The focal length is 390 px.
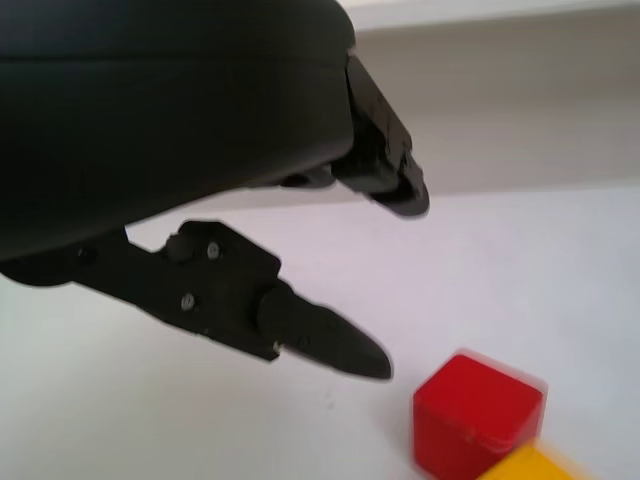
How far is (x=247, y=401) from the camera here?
0.913ft

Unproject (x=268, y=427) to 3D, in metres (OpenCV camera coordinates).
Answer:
(-0.034, 0.127, 0.260)

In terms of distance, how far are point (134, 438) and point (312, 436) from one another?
0.394ft

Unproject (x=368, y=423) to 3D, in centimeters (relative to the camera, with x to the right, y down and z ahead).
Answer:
(3.3, 12.5, 26.1)

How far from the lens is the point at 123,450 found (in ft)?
0.835

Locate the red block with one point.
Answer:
(478,412)

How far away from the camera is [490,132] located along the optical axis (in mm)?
465

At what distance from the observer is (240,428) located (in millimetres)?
259

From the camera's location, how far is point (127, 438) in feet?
0.861

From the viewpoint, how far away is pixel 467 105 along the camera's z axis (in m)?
0.448

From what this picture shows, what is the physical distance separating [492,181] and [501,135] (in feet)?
0.199

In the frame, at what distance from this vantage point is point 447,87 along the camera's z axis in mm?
438

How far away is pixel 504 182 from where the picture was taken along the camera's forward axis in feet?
1.636
